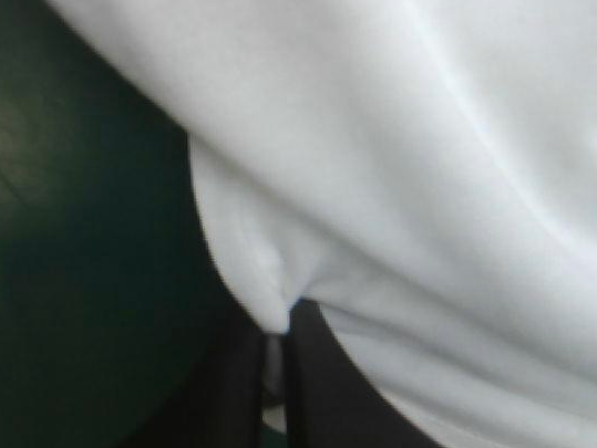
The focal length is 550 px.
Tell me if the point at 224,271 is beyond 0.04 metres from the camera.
yes
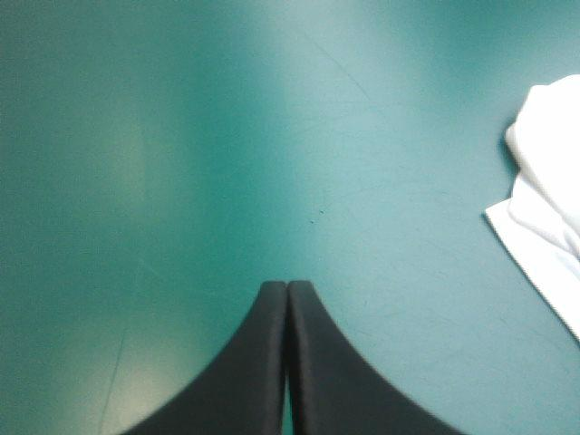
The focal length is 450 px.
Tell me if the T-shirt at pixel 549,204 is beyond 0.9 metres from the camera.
no
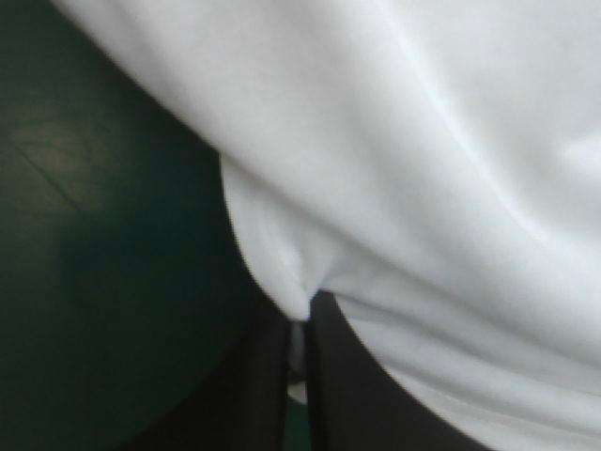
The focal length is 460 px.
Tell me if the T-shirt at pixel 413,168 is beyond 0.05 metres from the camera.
yes
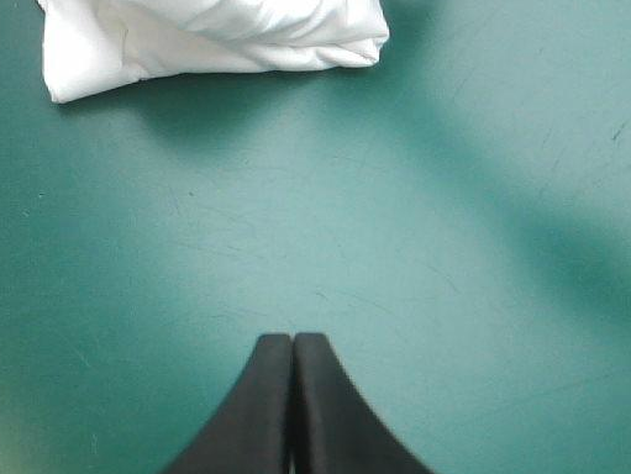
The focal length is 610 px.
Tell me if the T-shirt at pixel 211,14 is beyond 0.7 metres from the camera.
no
